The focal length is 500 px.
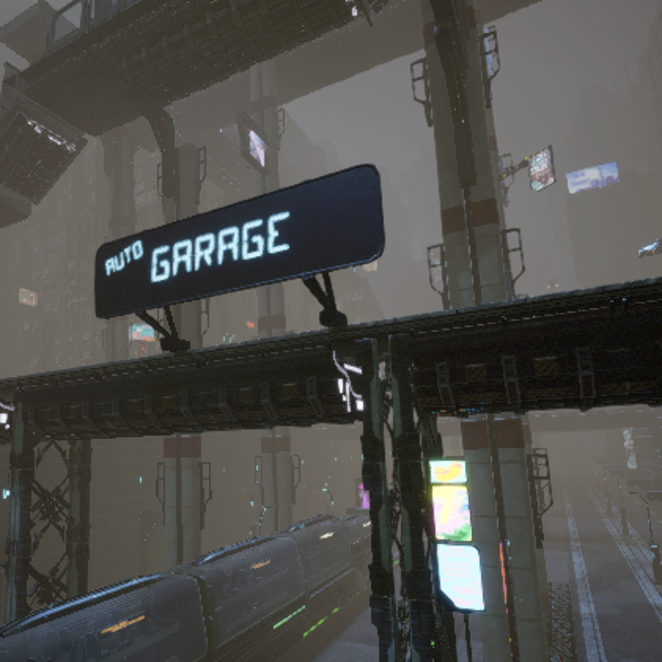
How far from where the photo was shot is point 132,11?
23.9m

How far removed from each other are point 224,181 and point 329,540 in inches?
1777

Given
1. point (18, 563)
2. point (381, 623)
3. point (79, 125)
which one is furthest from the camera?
point (79, 125)

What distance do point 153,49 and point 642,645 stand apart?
35968 millimetres

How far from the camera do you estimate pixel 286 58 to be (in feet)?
143

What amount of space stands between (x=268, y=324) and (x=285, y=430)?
25.9 ft

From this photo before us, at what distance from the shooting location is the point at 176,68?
2477 centimetres

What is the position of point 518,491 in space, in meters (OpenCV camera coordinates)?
(6.90, 6.08, 19.33)

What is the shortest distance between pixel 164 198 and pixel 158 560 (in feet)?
94.6

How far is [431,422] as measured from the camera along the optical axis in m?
13.6

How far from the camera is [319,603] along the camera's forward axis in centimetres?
2624

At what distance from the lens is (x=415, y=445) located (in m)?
11.6

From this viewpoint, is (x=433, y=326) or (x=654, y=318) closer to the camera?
(x=654, y=318)

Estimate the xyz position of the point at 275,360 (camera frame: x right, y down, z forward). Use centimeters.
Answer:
(-146, 80, 1275)

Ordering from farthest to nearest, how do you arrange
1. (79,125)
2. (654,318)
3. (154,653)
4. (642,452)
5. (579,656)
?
1. (642,452)
2. (79,125)
3. (579,656)
4. (154,653)
5. (654,318)

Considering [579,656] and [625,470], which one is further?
[625,470]

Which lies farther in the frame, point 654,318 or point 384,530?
point 384,530

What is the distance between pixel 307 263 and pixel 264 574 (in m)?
20.0

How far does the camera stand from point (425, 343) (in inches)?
449

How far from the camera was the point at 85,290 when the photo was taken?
249ft

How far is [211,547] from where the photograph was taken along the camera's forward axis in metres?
45.8

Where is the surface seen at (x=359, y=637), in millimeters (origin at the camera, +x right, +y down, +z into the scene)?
(1491, 17045, 27070)

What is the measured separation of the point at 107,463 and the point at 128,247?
2860 centimetres
